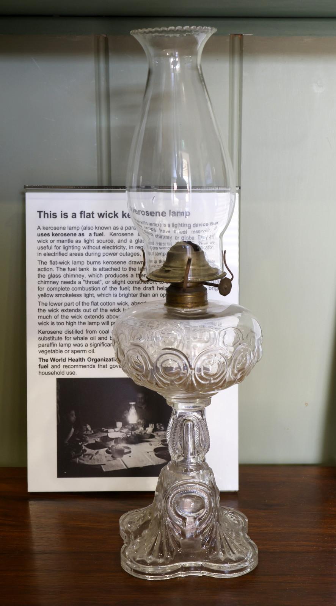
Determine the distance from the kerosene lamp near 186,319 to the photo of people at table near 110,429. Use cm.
Straight line: 22.3 cm.
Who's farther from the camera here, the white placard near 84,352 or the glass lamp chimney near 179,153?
The white placard is further.
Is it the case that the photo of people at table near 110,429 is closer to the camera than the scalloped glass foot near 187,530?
No.
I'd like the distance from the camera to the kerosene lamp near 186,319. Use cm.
68.7 cm from the camera.
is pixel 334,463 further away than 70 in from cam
No.
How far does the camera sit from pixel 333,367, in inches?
35.9 in from the camera.
